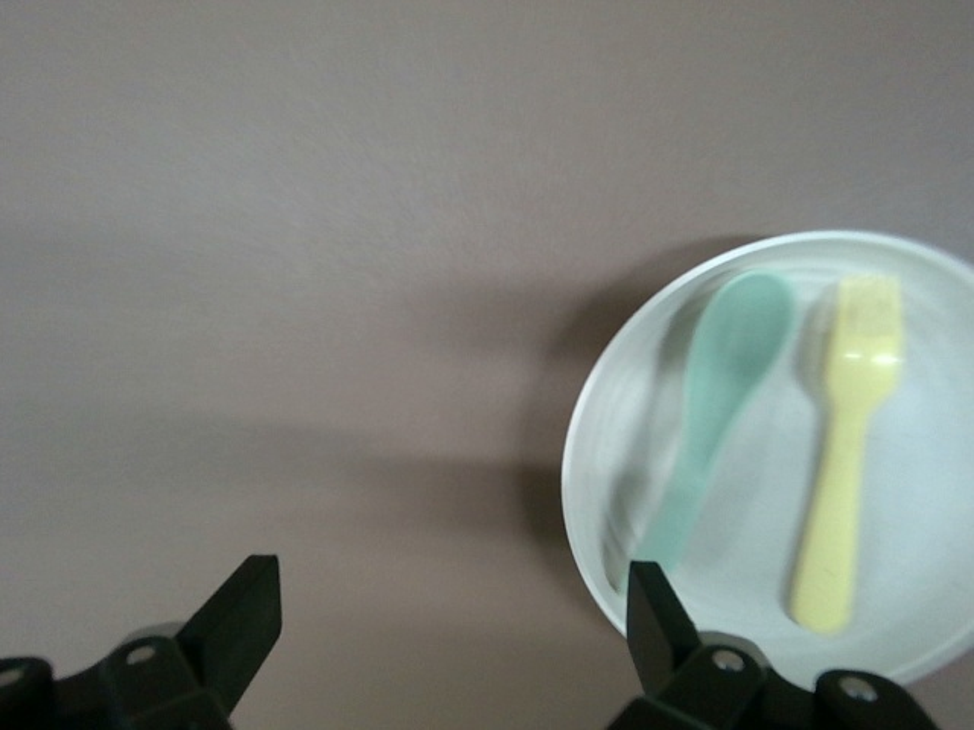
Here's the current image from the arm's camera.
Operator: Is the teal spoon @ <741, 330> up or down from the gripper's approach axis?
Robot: up
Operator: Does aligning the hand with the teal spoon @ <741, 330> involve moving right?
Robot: yes
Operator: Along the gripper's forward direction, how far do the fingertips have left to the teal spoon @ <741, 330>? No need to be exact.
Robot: 3 in
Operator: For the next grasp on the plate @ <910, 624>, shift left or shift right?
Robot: right
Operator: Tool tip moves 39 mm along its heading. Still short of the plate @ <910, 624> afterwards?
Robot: yes
